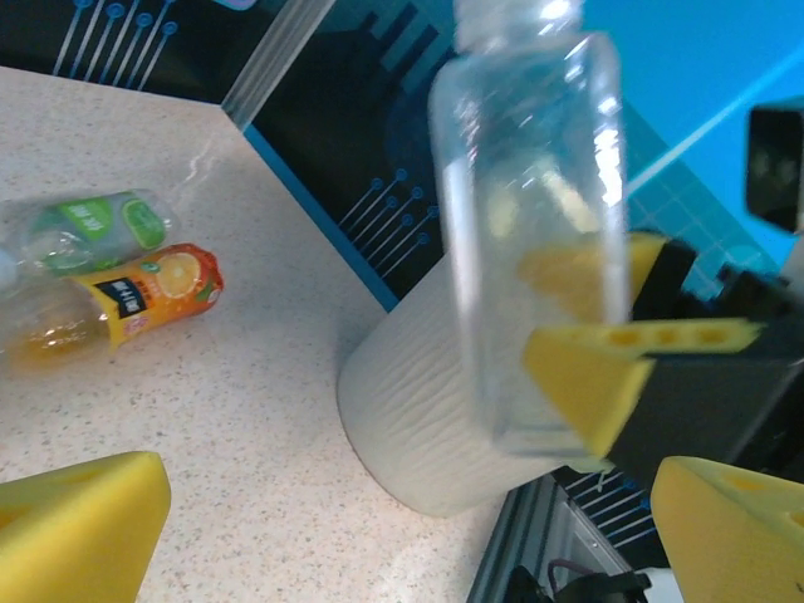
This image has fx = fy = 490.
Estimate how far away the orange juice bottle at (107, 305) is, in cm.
34.6
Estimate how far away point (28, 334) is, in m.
0.298
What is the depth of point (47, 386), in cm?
33.0
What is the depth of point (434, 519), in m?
0.504
